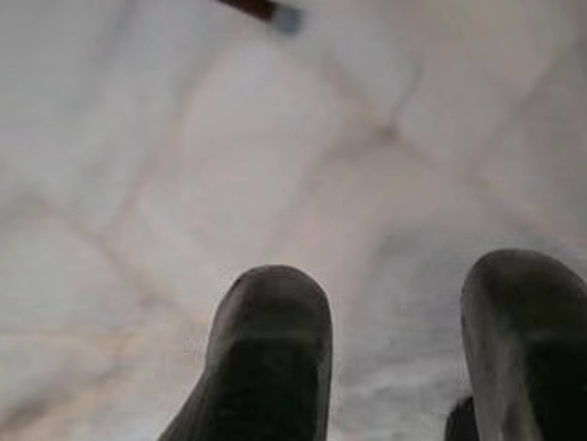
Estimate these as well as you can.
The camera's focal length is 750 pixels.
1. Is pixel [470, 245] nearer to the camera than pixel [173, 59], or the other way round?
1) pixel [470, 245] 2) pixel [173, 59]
1) pixel [470, 245]
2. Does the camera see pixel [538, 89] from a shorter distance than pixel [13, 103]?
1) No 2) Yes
2) Yes
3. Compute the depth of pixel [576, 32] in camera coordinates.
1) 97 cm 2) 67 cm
2) 67 cm
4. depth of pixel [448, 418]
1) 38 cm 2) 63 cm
2) 63 cm
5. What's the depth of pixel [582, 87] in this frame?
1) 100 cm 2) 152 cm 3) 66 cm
3) 66 cm
